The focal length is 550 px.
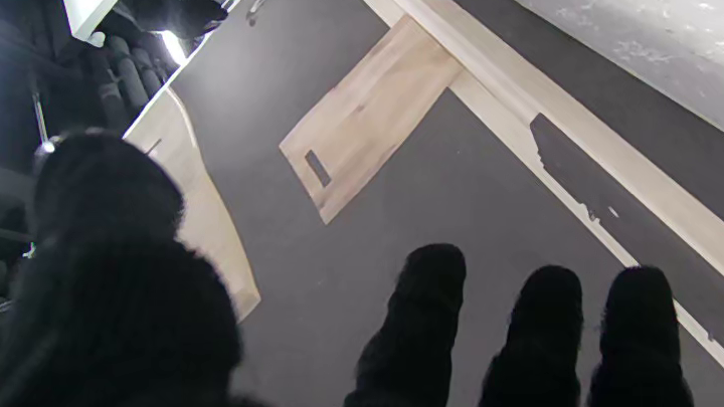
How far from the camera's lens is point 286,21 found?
42.89 inches

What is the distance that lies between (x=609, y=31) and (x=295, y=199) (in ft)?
1.832

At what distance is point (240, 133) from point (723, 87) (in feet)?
2.788

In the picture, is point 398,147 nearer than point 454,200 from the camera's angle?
No

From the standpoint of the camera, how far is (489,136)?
69.2 centimetres

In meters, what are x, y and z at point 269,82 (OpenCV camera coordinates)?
(-0.167, -0.228, 1.066)

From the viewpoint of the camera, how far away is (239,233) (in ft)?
3.269

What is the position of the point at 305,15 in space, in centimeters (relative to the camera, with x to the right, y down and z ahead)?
(-10.1, -35.3, 105.0)

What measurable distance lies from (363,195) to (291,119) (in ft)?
0.824

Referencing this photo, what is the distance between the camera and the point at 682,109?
527mm

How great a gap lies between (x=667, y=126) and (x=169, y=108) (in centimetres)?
108.7

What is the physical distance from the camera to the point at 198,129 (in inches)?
47.00

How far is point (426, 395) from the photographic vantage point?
0.356 feet

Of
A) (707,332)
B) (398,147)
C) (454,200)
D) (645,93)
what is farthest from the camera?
(398,147)

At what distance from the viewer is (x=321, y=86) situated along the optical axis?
3.145 feet

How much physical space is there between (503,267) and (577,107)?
208 mm

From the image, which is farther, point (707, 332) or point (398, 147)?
point (398, 147)

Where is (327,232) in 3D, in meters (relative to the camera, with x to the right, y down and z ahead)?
(-0.048, 0.043, 0.847)

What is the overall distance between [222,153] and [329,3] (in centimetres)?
34.9

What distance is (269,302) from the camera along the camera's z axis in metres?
0.891

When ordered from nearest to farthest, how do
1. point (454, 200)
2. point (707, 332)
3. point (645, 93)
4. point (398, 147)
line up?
point (707, 332) < point (645, 93) < point (454, 200) < point (398, 147)

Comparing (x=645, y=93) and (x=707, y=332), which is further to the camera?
(x=645, y=93)

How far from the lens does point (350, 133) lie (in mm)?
874
